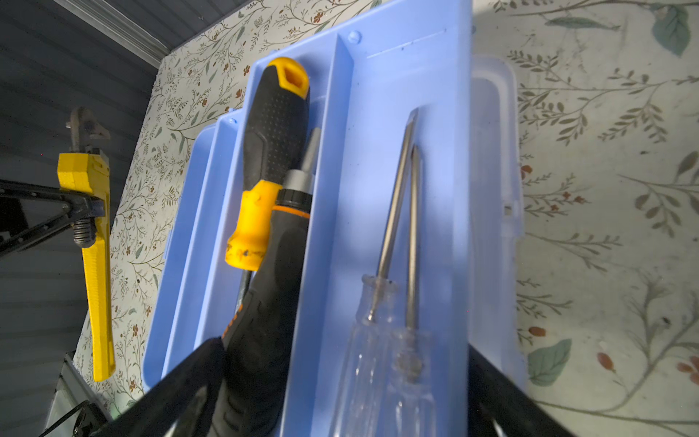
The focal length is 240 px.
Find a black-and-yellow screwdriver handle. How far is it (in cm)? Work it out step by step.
Location: (277, 117)
Edge pixels: (251, 270), (288, 58)
Size in the image = √((288 - 251)² + (270 - 58)²) = 215 px
Real size ≈ 10.9 cm
Distance from the camera = focal length · real size / size in the image = 240 · 10.9 / 215 = 12.2 cm
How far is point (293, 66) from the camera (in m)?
0.137
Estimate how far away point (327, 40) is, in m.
0.145
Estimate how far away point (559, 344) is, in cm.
14.9
